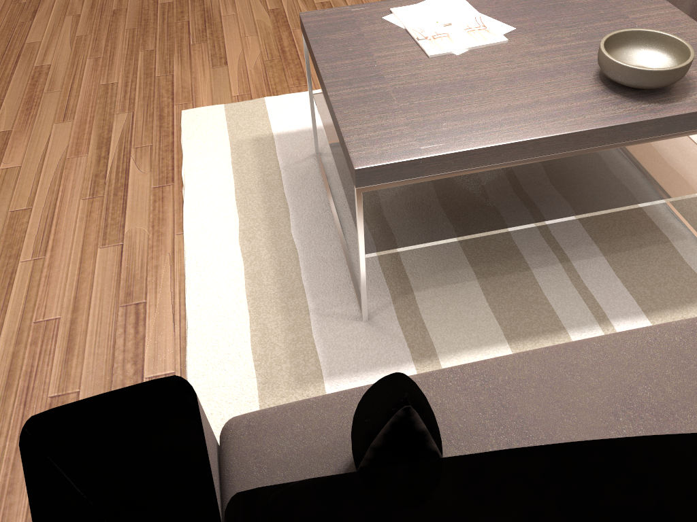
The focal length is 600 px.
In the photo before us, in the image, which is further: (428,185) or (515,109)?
(428,185)

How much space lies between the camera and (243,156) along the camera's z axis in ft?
7.72

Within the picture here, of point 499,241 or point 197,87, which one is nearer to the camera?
point 499,241

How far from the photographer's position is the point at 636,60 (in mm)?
1589

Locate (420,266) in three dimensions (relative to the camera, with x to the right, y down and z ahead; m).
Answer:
(0.23, 0.02, 1.89)

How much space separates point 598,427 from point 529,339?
2.67 ft

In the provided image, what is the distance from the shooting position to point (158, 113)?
262 cm

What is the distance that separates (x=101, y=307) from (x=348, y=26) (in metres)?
1.15

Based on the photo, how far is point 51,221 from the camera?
7.05 ft

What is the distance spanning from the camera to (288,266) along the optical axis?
75.7 inches

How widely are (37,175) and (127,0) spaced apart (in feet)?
5.40

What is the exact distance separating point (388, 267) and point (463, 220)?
343 millimetres

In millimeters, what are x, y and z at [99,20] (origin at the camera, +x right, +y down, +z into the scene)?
(-1367, -1322, 3317)

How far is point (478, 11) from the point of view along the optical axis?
188 cm

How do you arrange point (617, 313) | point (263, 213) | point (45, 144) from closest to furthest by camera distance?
point (617, 313)
point (263, 213)
point (45, 144)

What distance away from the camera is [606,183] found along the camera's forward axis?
1721mm

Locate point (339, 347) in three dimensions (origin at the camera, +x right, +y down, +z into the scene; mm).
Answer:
(-26, 243, 1691)

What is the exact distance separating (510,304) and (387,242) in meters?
0.44

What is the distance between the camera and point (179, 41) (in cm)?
309

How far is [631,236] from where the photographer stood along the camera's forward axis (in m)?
1.93

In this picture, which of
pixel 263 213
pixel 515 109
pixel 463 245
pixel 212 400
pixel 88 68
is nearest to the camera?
pixel 515 109

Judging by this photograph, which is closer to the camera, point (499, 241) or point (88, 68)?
point (499, 241)

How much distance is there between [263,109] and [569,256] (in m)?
1.41
